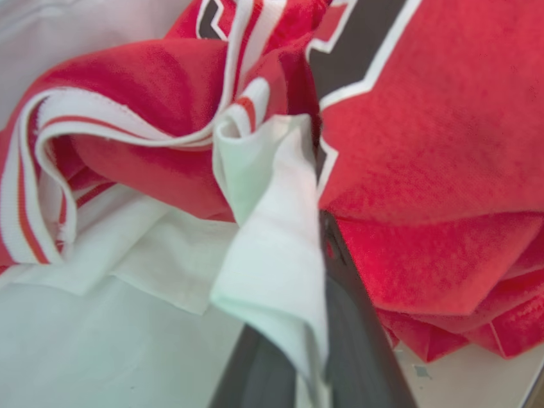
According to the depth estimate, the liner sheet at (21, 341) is 13.6 cm from the camera.
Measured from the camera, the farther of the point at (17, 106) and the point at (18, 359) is the point at (18, 359).
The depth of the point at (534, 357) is 11.6 cm.
